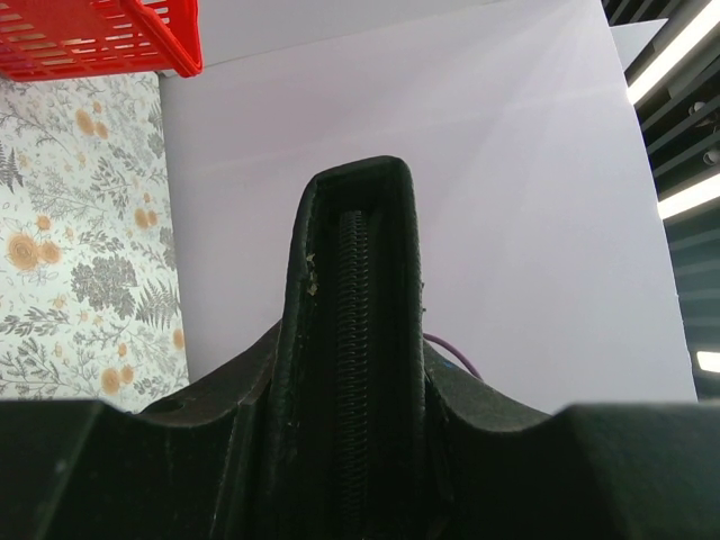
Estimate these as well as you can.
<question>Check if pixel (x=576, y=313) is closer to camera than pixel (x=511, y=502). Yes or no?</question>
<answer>no</answer>
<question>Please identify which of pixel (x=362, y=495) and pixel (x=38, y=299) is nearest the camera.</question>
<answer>pixel (x=362, y=495)</answer>
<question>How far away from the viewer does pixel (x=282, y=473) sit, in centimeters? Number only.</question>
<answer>7.9</answer>
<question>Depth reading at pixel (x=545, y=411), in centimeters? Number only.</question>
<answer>81.0</answer>
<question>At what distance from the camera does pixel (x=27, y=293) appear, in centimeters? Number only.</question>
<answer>52.5</answer>
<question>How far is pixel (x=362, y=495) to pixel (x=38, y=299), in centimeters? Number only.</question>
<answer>60.0</answer>
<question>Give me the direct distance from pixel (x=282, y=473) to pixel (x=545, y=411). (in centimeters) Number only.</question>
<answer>84.8</answer>
